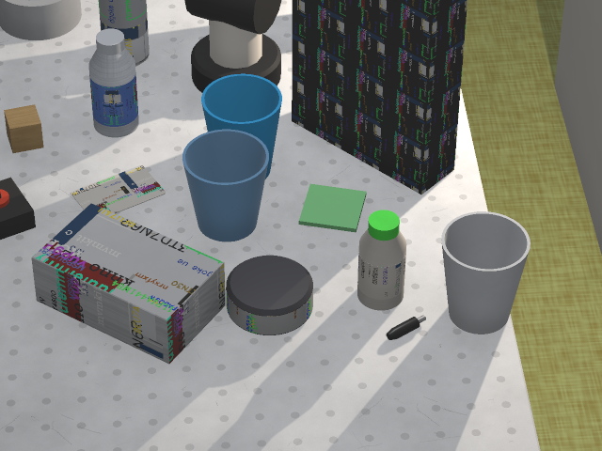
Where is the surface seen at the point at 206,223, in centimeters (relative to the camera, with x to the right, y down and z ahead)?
(-9.6, -0.2, 195.0)

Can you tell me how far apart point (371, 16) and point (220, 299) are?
1.058 feet

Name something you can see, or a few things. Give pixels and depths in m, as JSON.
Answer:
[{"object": "can", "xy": [269, 295], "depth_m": 1.855}, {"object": "plug", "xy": [404, 328], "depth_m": 1.857}]

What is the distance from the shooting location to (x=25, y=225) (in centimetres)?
196.7

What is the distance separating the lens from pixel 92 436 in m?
1.765

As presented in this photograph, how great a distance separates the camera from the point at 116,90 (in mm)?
2045

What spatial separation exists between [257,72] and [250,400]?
46.0 cm

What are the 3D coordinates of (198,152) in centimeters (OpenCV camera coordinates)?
(-10.5, -7.4, 195.5)

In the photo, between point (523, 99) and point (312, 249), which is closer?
point (312, 249)

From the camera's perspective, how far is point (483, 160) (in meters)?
3.263

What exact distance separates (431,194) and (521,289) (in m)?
1.037

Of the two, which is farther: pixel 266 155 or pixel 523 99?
pixel 523 99

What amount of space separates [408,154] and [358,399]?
314 mm

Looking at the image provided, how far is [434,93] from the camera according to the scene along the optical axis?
193.8cm

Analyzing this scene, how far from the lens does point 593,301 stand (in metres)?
3.010

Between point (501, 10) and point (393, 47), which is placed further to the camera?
point (501, 10)

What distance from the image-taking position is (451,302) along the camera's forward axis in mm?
1858

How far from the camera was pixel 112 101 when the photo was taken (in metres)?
2.053
